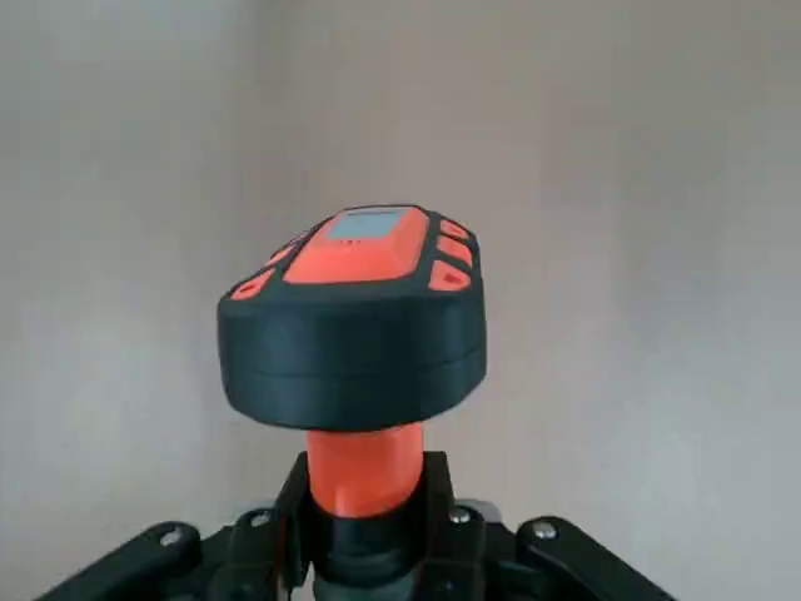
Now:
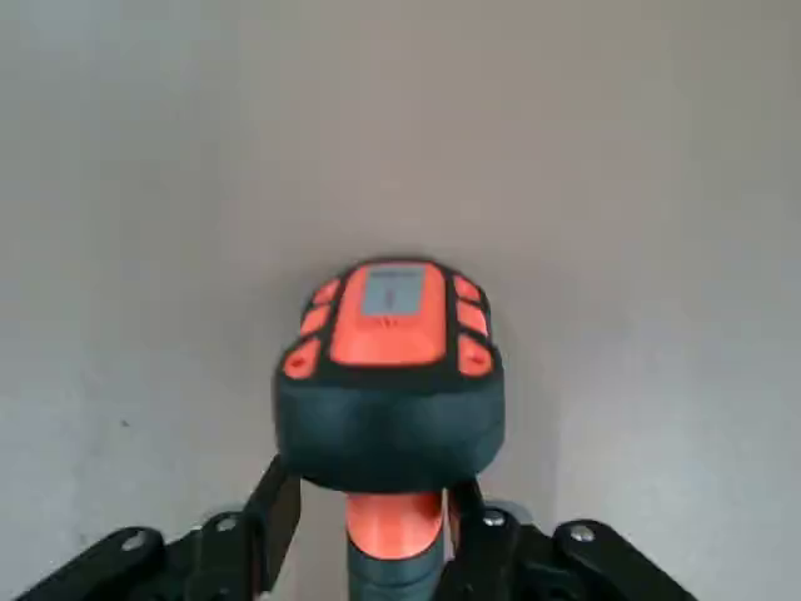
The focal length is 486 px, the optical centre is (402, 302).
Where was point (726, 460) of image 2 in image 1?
[630, 424]
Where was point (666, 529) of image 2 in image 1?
[591, 465]
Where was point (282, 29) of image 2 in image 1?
[354, 151]
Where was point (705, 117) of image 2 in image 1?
[625, 211]
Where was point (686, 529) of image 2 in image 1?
[604, 465]
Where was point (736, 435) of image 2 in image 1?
[637, 409]
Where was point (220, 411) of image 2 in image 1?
hidden
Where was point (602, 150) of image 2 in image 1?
[559, 232]
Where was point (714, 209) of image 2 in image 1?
[628, 270]
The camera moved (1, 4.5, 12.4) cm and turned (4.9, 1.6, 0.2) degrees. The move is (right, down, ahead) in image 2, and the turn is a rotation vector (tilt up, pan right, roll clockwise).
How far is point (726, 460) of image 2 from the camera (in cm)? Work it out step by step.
In image 1: (630, 424)
Lens distortion: small
With the camera's turn undone = (630, 424) rotated by (-4.9, -1.6, -0.2) degrees = (620, 467)
Disparity in x = 620 - 726 = -106 px
Pixels from centre = 620 - 402 = 218 px
Depth = (focal length · move right - pixels from centre · move ahead) / disparity = (486 · 1 - 218 · 12.4) / (-106) = (486 - 2703.2) / (-106) = -2217.2 / (-106) = 20.9 cm
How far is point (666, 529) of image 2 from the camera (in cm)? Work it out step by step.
In image 1: (591, 465)
Lens distortion: small
With the camera's turn undone = (591, 465) rotated by (-4.9, -1.6, -0.2) degrees = (582, 510)
Disparity in x = 582 - 666 = -84 px
Pixels from centre = 582 - 402 = 180 px
Depth = (focal length · move right - pixels from centre · move ahead) / disparity = (486 · 1 - 180 · 12.4) / (-84) = (486 - 2232) / (-84) = -1746 / (-84) = 20.8 cm
